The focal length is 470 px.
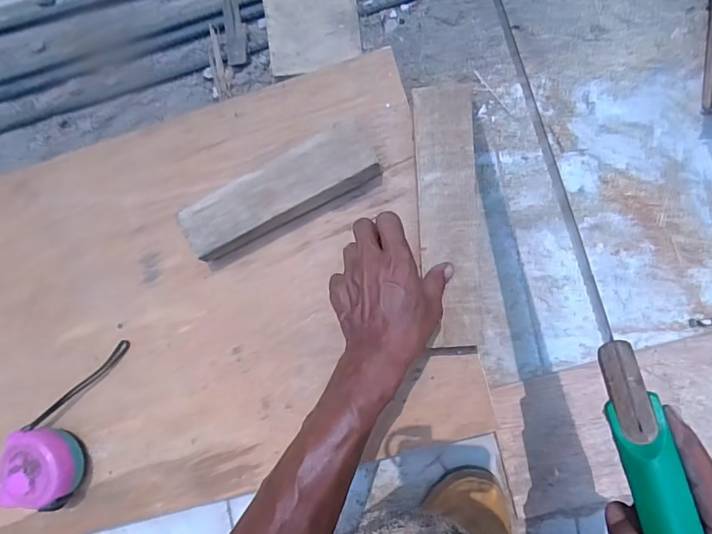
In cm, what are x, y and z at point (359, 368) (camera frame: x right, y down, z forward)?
(0.3, 7.7, 34.5)

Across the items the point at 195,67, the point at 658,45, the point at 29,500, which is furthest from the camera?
the point at 195,67

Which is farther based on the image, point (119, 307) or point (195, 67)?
point (195, 67)

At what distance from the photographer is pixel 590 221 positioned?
1.710 ft

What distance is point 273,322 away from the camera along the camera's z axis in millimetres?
492

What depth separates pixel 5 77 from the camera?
0.635m

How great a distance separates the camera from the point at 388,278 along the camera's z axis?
366mm

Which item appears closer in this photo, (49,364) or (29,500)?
(29,500)

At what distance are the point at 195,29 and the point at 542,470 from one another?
662 millimetres

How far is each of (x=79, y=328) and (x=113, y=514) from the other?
207 millimetres

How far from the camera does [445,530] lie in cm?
20.2

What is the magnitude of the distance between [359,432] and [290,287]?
0.203 m

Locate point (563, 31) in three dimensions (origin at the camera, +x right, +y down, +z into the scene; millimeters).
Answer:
(237, -265, 541)

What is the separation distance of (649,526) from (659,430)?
0.054 meters

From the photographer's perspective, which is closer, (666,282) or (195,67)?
(666,282)

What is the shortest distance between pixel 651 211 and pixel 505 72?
228mm

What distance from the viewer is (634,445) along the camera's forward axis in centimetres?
25.6

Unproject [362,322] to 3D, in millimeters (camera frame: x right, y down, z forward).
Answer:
(6, 45, 363)

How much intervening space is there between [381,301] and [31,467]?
0.407 m

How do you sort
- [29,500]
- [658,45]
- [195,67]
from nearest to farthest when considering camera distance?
[29,500] → [658,45] → [195,67]

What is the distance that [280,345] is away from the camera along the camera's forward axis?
488mm

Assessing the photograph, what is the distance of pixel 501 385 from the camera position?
0.517 meters

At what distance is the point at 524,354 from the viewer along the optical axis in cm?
51.7
